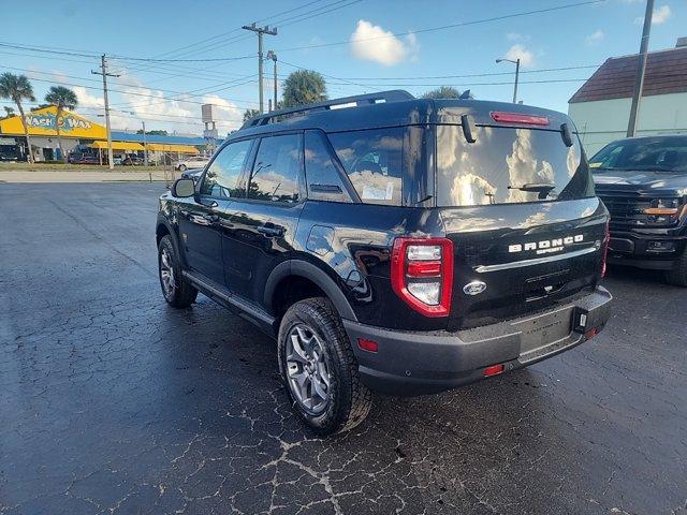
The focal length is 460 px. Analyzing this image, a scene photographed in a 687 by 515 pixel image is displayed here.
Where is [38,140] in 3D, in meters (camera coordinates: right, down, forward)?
(-38.78, -14.93, 57.88)

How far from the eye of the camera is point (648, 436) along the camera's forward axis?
2.79 m

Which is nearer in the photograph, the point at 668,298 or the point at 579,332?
the point at 579,332

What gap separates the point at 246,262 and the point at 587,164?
2533 millimetres

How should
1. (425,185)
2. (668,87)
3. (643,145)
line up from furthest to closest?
(668,87), (643,145), (425,185)

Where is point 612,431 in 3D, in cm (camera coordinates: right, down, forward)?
(167, 108, 283)

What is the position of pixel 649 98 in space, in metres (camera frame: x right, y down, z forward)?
(17.81, -9.26, 26.48)

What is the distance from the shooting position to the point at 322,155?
2.81 meters

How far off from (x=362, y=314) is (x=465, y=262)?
1.94ft

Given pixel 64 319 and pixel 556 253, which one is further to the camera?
pixel 64 319

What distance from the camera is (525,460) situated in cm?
256

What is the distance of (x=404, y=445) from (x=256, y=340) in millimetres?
1967

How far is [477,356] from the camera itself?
2.28 meters

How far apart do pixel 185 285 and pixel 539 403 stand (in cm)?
353

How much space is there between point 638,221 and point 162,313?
18.5 ft

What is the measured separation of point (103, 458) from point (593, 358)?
3.69 meters

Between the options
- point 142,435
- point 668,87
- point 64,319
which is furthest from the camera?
point 668,87

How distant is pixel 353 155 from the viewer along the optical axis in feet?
8.57

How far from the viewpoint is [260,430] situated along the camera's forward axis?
2.84m

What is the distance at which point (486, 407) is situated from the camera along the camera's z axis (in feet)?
10.2

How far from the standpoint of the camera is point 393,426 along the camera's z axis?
2.88 meters

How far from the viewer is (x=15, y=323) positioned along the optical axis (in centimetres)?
459

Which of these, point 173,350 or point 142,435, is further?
point 173,350
